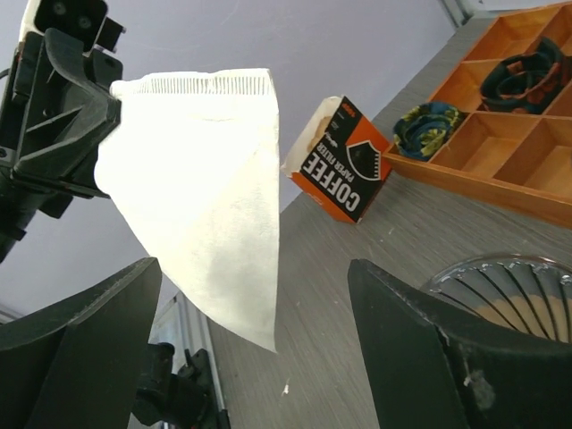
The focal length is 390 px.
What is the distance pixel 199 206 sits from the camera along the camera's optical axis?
15.8cm

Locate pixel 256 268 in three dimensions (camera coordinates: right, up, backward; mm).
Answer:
(-13, -23, -162)

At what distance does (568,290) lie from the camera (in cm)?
20.3

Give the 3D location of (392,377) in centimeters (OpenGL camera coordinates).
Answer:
(2.8, -4.3, -10.4)

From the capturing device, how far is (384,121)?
0.690 metres

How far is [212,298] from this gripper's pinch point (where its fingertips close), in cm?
3.6

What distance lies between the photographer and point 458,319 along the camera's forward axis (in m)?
0.088

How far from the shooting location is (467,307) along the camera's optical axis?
0.246m

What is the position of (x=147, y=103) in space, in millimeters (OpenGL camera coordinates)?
(-61, 49, -165)

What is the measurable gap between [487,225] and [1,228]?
1.554 ft

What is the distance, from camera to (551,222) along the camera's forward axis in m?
0.386

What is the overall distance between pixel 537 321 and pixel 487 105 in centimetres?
30.7

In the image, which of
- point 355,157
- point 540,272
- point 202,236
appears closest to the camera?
point 202,236

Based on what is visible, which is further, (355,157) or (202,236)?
(355,157)

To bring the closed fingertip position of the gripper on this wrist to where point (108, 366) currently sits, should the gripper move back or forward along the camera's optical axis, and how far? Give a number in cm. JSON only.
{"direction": "back", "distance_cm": 5.2}

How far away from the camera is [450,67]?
65.4 cm

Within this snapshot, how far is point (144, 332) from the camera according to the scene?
0.413ft

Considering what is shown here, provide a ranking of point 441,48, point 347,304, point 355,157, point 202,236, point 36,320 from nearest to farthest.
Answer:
point 36,320 → point 202,236 → point 347,304 → point 355,157 → point 441,48

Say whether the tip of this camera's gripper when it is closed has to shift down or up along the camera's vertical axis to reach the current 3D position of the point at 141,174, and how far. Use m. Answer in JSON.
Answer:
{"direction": "up", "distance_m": 0.038}

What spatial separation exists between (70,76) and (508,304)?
0.286m

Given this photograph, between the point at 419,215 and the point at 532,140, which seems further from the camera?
the point at 419,215

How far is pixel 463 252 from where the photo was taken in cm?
43.5

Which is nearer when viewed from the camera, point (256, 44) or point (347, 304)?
point (347, 304)

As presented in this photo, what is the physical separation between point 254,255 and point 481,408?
10.6 cm

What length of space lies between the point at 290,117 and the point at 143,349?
2.163 feet

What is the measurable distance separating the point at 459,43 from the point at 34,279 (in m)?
0.890

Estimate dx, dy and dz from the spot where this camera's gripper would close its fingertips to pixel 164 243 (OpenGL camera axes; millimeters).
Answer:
(-42, 7, -24)
